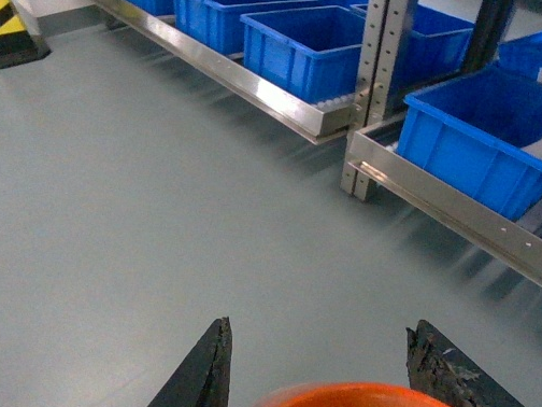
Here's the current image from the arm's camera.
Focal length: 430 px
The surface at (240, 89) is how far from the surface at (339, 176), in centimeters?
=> 48.3 centimeters
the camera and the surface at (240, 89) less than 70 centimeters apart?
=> no
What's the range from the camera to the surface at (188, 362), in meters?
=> 0.084 meters
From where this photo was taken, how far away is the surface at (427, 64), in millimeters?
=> 1599 millimeters
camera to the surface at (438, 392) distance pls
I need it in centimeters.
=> 7.9 centimeters
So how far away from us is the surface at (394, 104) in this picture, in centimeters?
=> 127.6 centimeters
